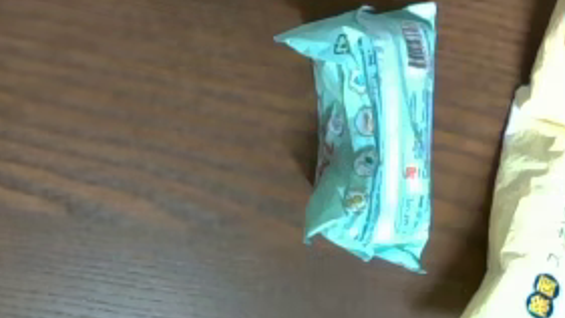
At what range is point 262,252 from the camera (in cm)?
32.0

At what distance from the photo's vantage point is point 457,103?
330 millimetres

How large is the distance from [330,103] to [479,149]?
8.5cm

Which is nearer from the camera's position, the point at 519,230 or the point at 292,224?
the point at 519,230

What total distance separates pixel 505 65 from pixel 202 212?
0.168 m

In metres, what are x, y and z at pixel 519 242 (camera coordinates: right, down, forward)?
(0.103, 0.036, 0.295)

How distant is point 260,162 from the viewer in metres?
0.319

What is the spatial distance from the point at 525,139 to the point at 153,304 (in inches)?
7.61

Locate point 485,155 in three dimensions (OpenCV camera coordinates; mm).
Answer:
(101, -2, 332)

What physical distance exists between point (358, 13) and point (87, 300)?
18.4cm

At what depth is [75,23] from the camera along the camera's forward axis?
30.8 centimetres

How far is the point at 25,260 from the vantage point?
307mm

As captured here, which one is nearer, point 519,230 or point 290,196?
point 519,230

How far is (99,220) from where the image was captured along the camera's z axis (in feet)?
1.020

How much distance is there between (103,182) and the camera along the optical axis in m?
0.311

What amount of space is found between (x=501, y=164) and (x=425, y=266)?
2.45 inches

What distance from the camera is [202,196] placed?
31.6 centimetres

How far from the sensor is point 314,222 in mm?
284

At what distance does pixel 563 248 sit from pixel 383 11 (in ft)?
0.448

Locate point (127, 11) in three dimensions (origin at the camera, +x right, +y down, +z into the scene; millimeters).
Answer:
(-76, -72, 310)
